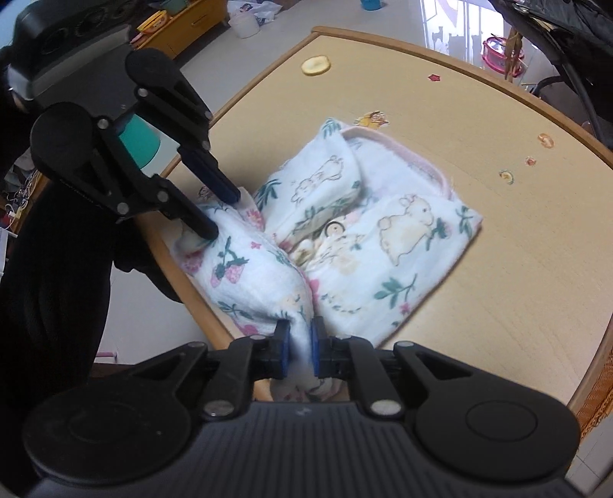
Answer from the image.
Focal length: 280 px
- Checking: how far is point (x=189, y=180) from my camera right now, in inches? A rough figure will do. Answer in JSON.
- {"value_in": 13}
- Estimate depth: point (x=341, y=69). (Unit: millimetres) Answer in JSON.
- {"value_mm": 301}
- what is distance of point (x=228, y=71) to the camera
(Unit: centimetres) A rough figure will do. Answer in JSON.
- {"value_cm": 122}
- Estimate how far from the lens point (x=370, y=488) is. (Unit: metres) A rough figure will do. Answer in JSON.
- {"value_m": 0.03}
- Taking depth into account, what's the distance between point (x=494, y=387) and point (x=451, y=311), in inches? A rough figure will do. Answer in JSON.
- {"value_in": 6}
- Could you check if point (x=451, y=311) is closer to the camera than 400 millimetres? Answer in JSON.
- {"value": true}
